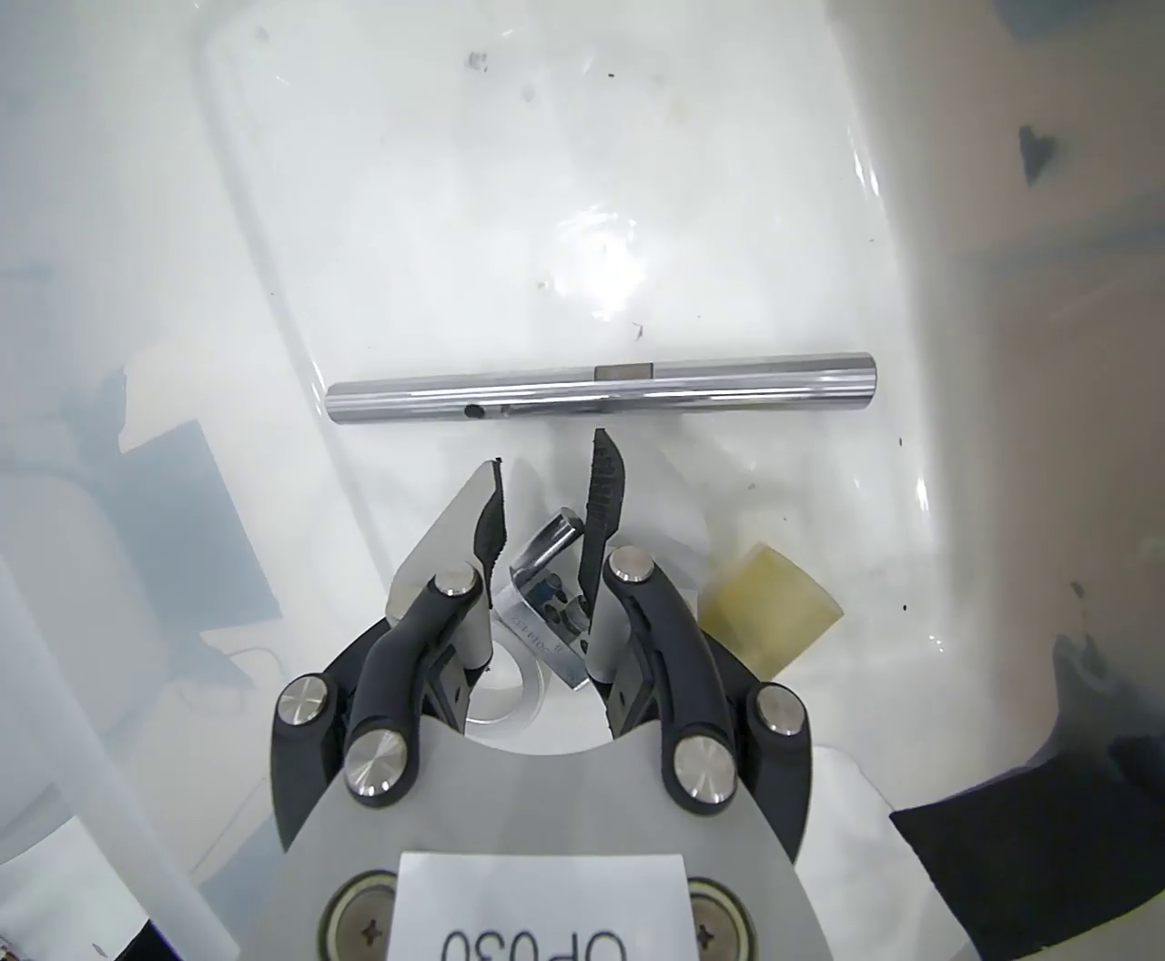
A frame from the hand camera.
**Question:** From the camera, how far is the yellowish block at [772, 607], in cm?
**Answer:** 13 cm from the camera.

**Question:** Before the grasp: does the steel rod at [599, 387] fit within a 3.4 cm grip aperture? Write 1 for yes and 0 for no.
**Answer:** 1

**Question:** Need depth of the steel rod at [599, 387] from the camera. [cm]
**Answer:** 13 cm or so.

